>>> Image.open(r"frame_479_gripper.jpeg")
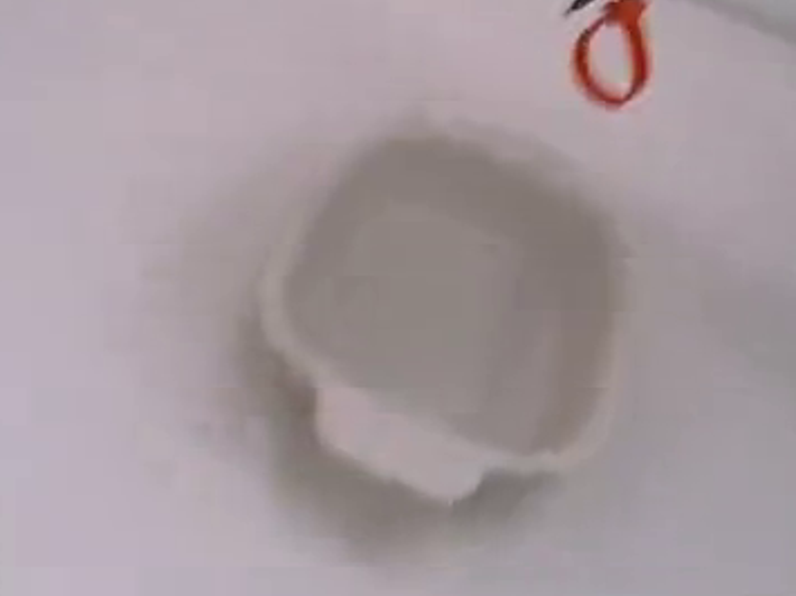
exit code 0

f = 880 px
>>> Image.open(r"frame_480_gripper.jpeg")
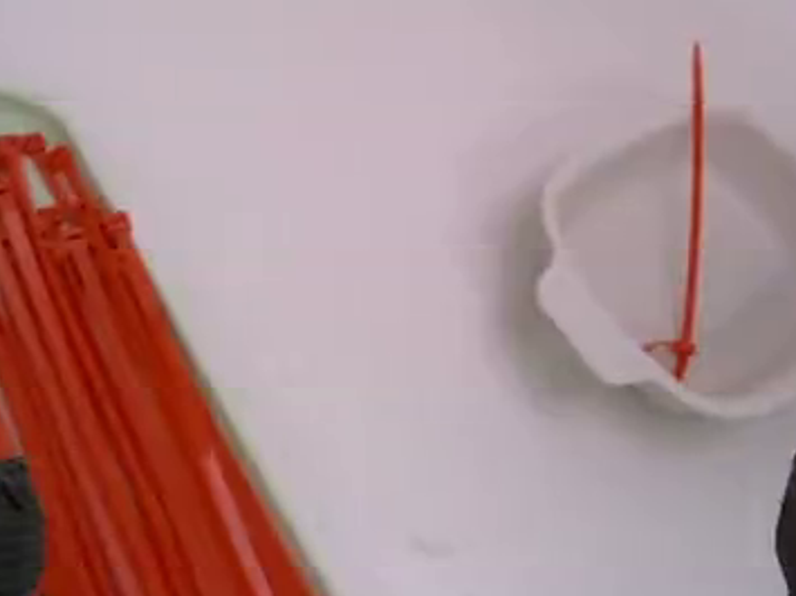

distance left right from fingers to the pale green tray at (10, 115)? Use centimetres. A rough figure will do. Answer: 17cm to the left or so.
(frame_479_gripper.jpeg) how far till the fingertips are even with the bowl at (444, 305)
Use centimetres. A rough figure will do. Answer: 27cm more.
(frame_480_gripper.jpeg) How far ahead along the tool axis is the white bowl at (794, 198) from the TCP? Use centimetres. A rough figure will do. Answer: Looks like 36cm.
